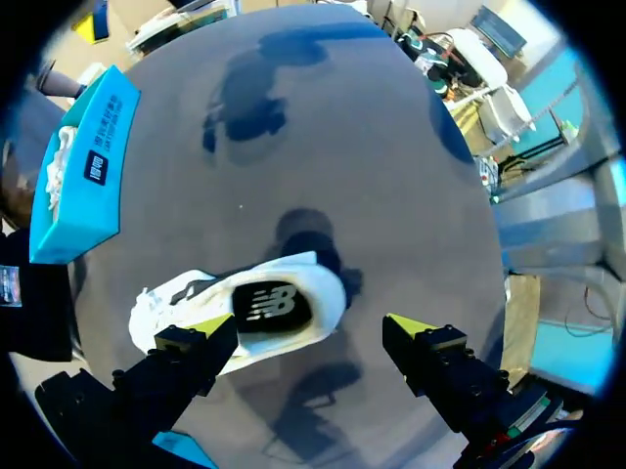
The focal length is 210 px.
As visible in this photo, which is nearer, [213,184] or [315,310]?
[315,310]

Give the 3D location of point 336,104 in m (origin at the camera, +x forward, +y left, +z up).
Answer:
(0.273, -0.040, 0.212)

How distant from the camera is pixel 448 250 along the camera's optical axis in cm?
25.2

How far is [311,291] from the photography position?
137 millimetres

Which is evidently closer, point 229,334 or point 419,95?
point 229,334

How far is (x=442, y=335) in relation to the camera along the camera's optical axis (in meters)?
0.064

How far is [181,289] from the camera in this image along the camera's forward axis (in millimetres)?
193

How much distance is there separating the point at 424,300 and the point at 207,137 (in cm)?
39.7

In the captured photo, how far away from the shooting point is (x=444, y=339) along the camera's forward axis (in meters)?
0.061

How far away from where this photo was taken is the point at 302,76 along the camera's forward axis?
0.279 m

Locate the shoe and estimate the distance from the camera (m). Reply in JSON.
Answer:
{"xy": [196, 298], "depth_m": 0.150}

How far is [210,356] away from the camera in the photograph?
0.067 m

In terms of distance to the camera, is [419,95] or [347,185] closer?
[347,185]

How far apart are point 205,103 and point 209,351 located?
0.379m

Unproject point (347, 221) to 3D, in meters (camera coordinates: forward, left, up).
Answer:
(0.253, -0.044, 0.022)

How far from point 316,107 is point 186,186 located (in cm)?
22.6

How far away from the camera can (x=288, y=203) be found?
0.832ft

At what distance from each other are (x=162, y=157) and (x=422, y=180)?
1.346 feet
